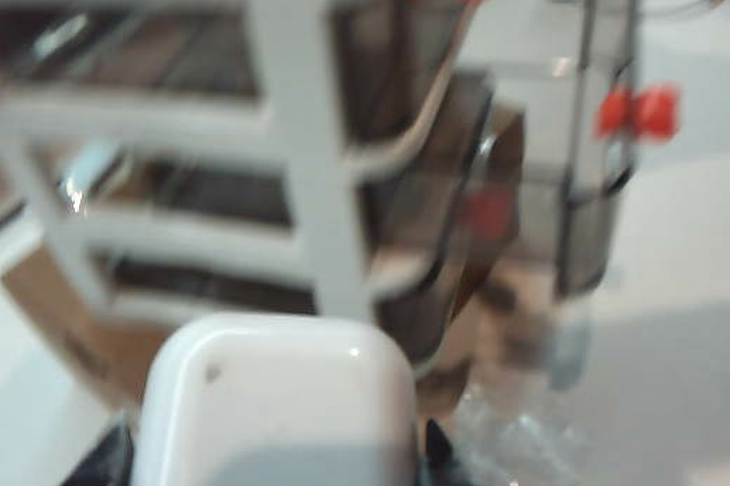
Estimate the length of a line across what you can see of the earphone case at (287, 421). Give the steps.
Actual size ≈ 3.9 cm
Edges: (139, 421), (415, 421)
Apparent size = 415 - 139 = 276 px
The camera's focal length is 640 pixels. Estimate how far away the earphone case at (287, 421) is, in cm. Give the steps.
Depth = focal length × actual size / apparent size = 640 × 3.9 / 276 = 9.0 cm
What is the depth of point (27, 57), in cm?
22.1
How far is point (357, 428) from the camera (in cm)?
8.9
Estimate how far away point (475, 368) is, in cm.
34.7
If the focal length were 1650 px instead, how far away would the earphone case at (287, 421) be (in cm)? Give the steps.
Depth = focal length × actual size / apparent size = 1650 × 3.9 / 276 = 23.3 cm
